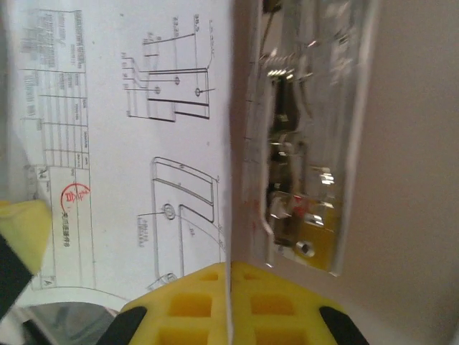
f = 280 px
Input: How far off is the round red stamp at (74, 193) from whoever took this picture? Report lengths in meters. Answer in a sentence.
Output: Its depth is about 0.161 m.
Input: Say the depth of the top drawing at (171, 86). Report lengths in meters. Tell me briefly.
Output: Close to 0.122 m.
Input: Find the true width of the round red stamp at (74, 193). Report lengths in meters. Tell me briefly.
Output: 0.010 m
